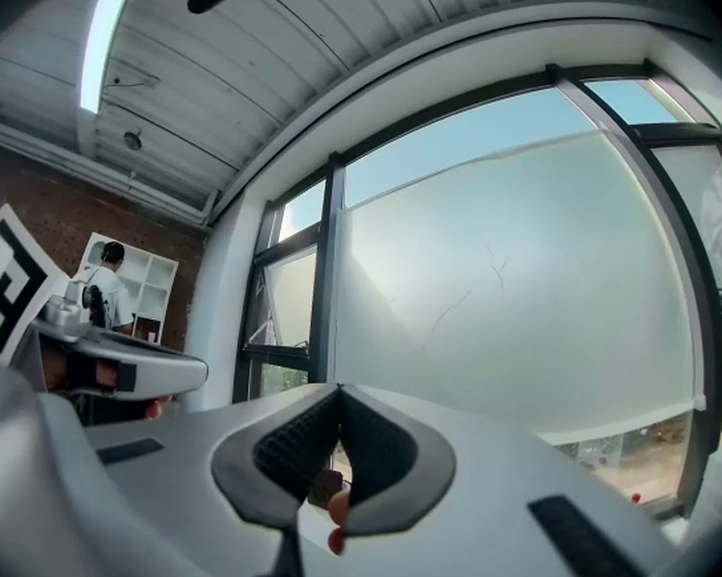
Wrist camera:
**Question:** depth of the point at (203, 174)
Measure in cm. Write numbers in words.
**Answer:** One hundred sixty-six centimetres

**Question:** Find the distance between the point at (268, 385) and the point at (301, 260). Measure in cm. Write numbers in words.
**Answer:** One hundred three centimetres

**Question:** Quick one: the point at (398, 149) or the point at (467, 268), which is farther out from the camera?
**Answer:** The point at (398, 149)

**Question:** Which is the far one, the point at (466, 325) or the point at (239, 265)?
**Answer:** The point at (239, 265)

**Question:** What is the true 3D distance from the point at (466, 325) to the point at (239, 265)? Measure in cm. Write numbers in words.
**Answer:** One hundred seventy centimetres

